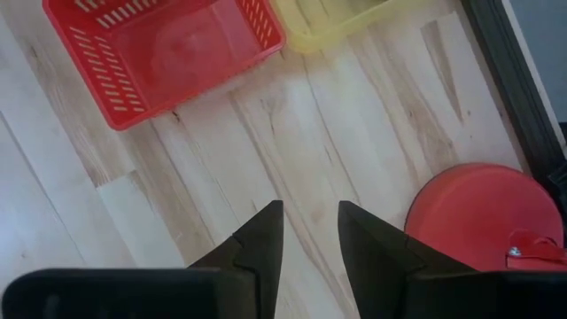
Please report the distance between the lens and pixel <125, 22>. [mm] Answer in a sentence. The distance from the camera to pixel <125, 22> comes out to 263 mm.
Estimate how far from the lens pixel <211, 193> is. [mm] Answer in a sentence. The camera sees pixel <211, 193> at a depth of 280 mm.
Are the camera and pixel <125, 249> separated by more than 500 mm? No
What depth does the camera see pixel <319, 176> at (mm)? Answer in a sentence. From the viewpoint of this photo, pixel <319, 176> is 284 mm away.
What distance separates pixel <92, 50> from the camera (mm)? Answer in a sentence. Pixel <92, 50> sits 235 mm from the camera.
